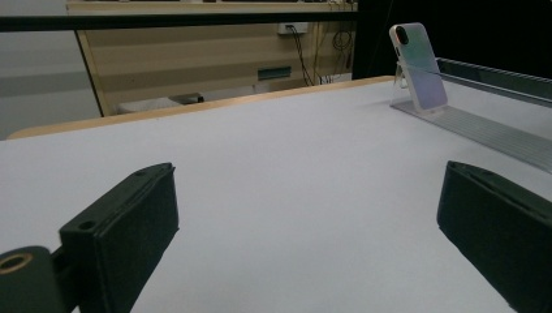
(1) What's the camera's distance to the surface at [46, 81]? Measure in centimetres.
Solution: 115.7 centimetres
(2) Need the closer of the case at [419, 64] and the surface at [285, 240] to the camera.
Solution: the surface at [285, 240]
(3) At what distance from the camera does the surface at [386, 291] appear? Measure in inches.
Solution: 7.0 inches
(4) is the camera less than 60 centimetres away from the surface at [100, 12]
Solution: no
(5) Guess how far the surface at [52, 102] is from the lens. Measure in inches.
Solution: 47.2 inches
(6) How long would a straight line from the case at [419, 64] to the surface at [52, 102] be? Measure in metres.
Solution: 1.407 metres
